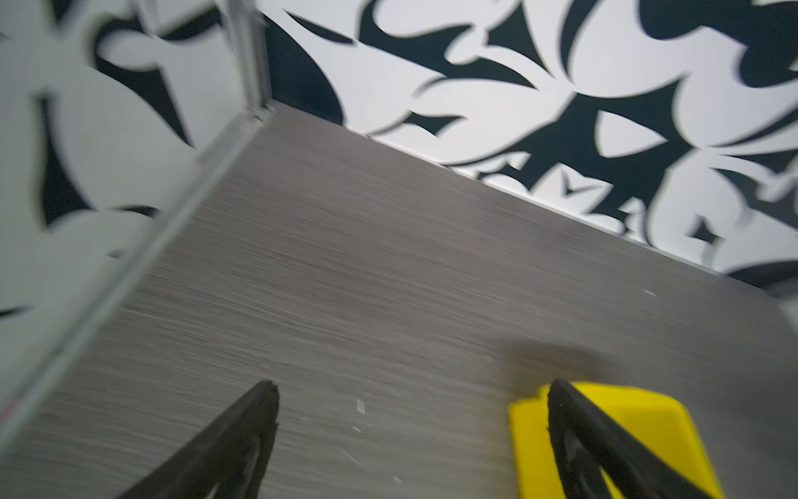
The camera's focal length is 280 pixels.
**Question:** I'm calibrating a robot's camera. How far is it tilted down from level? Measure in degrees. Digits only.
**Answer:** 52

